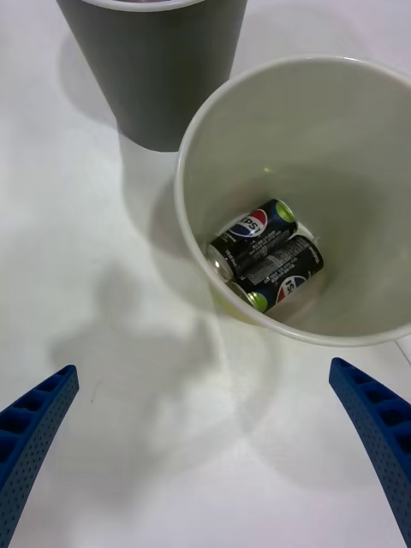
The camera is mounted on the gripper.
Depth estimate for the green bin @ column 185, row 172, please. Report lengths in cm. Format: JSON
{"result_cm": 22.2}
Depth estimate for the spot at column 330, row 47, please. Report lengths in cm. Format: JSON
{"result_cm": 51.9}
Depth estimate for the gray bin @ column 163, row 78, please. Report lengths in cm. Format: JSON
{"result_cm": 33.1}
